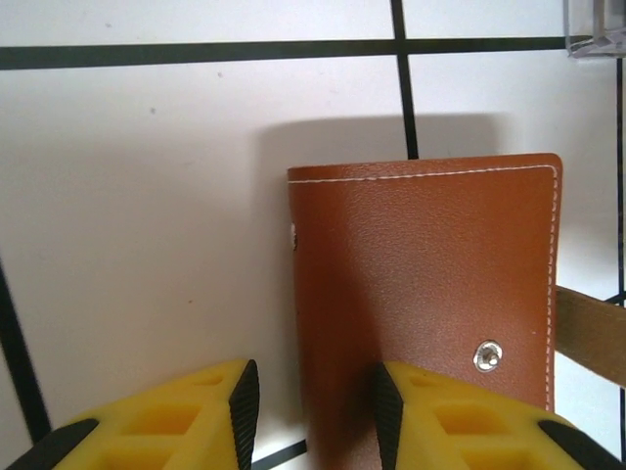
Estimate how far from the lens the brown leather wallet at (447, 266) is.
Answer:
Around 9.3 centimetres.
